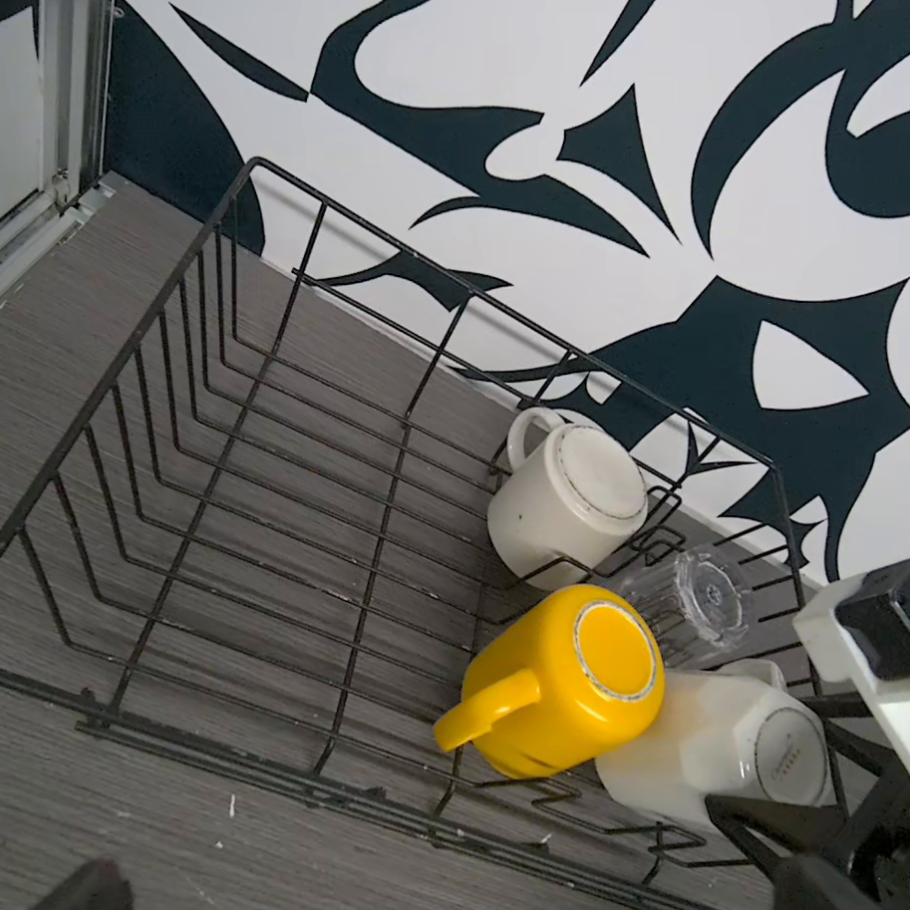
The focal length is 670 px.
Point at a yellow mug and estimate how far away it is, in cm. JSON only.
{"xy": [562, 689], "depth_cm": 32.1}
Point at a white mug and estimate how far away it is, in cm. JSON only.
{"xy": [569, 502], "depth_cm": 41.7}
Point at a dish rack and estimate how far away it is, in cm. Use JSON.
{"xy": [243, 585], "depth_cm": 39.6}
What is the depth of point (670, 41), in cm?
42.8
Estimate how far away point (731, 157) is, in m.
0.47
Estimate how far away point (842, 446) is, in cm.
62.4
